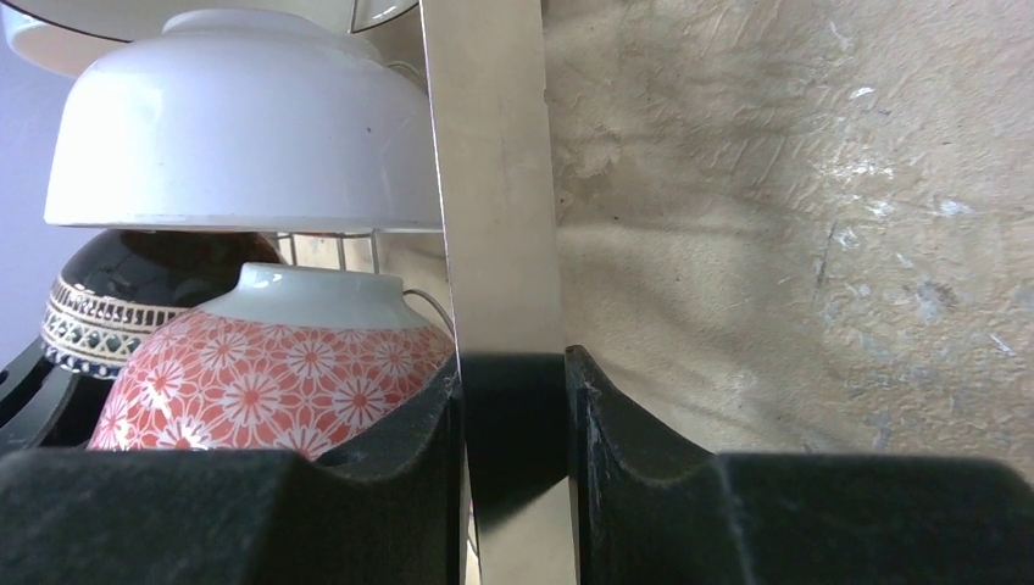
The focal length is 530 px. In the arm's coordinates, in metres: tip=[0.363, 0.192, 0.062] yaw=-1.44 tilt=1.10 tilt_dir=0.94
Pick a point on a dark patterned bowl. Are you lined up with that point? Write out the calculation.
Dark patterned bowl: pixel (142, 274)
Spot straight below the gripper: (633, 329)
Gap right in the image: about -0.162 m
Gap up in the image: about 0.008 m
Image right, in the arm's axes = (cos(yaw), sin(yaw)) = (cos(-1.44), sin(-1.44)) = (0.130, -0.991)
Image up, in the arm's axes = (-sin(yaw), cos(yaw)) = (0.991, 0.130)
Move = gap right * image right + gap up * image up = -0.162 * (0.130, -0.991) + 0.008 * (0.991, 0.130) = (-0.013, 0.162) m
Target = tip + move = (0.363, 0.192) + (-0.013, 0.162) = (0.350, 0.354) m
Distance to move = sqrt((-0.013)^2 + 0.162^2) = 0.163 m
Lined up (within 0.02 m)? 0.163 >= 0.02, so no
